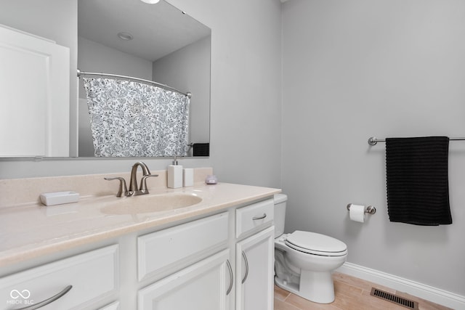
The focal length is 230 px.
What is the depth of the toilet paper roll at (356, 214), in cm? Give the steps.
Edge pixels: (356, 204), (356, 221)
Actual span ≈ 14.2 cm
Span in pixels = 221 − 204 = 17 px
Depth = focal length × actual span ÷ span in pixels = 230 × 14.2 ÷ 17 = 192.1 cm
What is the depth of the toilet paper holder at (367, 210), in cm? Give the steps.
Edge pixels: (346, 205), (376, 210)
Actual span ≈ 25.1 cm
Span in pixels = √((376 − 346)² + (210 − 205)²) = 30 px
Depth = focal length × actual span ÷ span in pixels = 230 × 25.1 ÷ 30 = 192.4 cm
